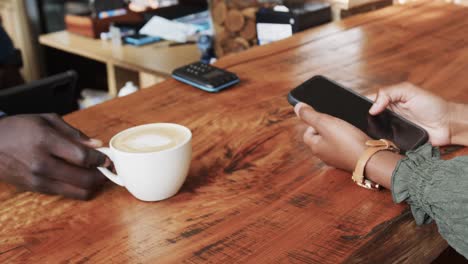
> If I'm looking through this camera, how far away is the gold wristwatch seen at 366,158? Use cm.
Roughly 87.0 cm.
> What's your best estimate of how long the smartphone seen at 358,112 is? Use cm.
16.2 cm end to end.
> If I'm looking through this camera, how far away is the smartphone seen at 358,112? Use cm.
It's about 97.1 cm away.
